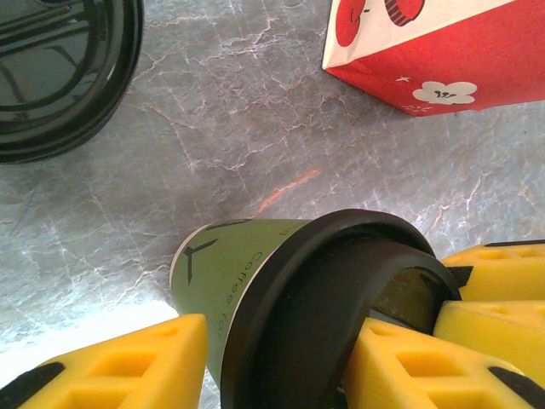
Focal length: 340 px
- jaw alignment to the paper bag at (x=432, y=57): right by 8 cm; up by 7 cm
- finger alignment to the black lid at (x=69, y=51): left by 7 cm; up by 7 cm
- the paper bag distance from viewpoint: 18 cm
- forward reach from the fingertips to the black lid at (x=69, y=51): 5 cm
